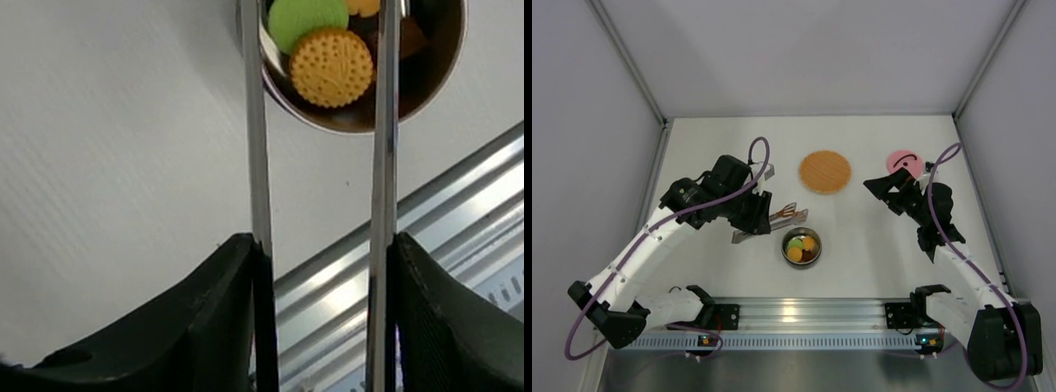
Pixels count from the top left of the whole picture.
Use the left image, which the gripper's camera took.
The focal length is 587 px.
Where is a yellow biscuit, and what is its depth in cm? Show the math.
Location: (331, 68)
Opposite edges: (332, 29), (332, 108)
Size in pixels = 108 − 29 = 79 px
Real size ≈ 4.7 cm
Distance from the camera = focal length × real size ÷ size in pixels = 587 × 4.7 ÷ 79 = 34.9 cm
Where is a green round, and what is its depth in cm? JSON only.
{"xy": [307, 14], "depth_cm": 32.3}
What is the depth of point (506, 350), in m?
0.077
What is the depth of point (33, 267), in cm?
35.7
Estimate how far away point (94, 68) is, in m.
0.331
